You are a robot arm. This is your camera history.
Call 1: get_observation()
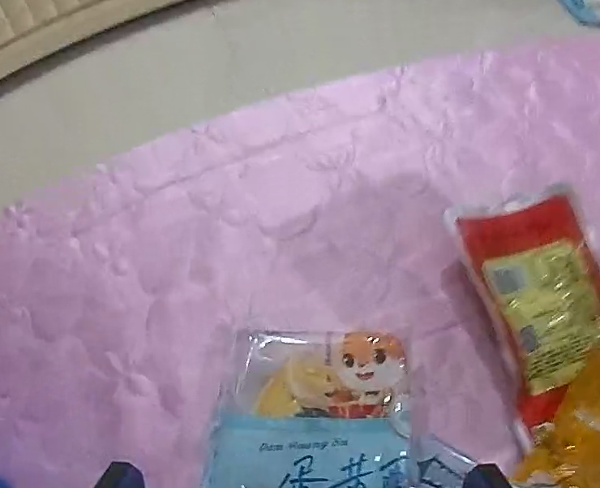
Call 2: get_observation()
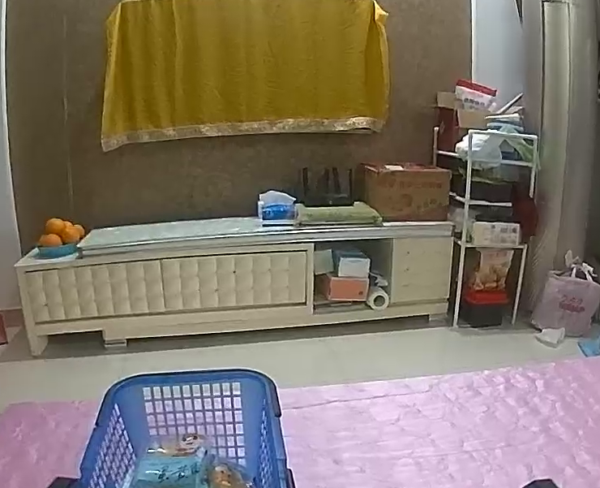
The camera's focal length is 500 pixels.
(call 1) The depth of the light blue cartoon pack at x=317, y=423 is 18.0 cm.
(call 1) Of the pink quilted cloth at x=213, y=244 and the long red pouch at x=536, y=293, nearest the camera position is the long red pouch.
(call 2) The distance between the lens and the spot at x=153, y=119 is 192.4 cm.
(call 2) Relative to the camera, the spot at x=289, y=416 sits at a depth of 66.2 cm.
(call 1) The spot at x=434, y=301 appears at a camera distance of 24.2 cm.
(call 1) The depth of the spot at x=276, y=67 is 111.8 cm.
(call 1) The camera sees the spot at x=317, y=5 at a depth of 128.3 cm.
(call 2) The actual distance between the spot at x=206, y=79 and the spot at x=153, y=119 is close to 26.5 cm.
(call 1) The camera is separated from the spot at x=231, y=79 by 110.3 cm.
